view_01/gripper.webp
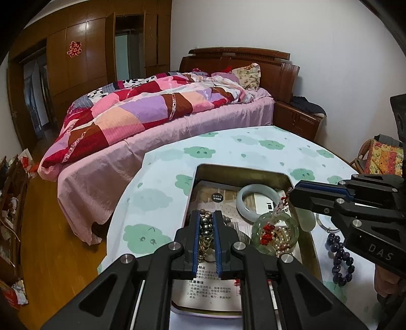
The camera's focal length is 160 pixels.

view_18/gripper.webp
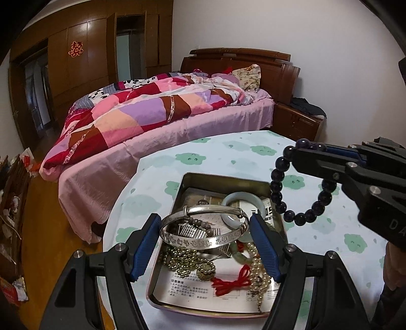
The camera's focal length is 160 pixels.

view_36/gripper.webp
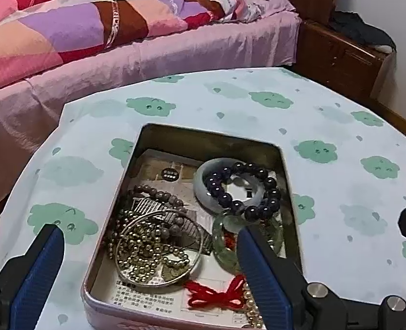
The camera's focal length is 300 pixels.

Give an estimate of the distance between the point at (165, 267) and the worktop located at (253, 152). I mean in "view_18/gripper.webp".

32.1 cm

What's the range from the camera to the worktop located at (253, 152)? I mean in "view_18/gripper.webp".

37.6 cm

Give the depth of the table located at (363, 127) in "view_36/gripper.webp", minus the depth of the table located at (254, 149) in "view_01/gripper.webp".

8.8 cm

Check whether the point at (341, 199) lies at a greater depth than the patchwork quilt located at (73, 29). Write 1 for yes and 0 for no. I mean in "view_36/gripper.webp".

0

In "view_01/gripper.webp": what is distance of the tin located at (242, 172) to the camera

23.9 cm

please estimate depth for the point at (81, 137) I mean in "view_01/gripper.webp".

55.8 cm

